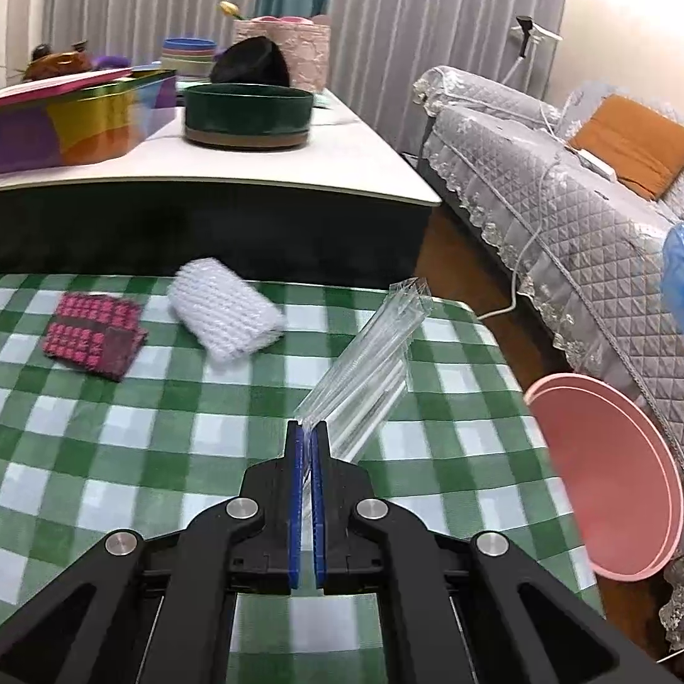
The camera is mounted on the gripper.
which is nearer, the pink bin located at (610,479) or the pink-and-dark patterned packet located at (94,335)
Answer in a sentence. Of the pink bin located at (610,479) and the pink-and-dark patterned packet located at (94,335), the lower depth value goes to the pink-and-dark patterned packet.
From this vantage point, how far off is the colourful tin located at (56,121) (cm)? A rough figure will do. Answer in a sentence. The distance from the camera to the colourful tin located at (56,121) is 26 cm.
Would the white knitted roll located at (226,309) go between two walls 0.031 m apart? no
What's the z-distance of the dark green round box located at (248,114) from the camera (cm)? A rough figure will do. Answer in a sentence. From where the picture was taken, the dark green round box located at (248,114) is about 32 cm away.
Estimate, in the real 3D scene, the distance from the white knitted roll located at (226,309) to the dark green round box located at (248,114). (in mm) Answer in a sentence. The dark green round box located at (248,114) lies at a distance from the white knitted roll located at (226,309) of about 198 mm.
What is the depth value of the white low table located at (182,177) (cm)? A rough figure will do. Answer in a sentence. Measured from the camera, the white low table located at (182,177) is 28 cm away.
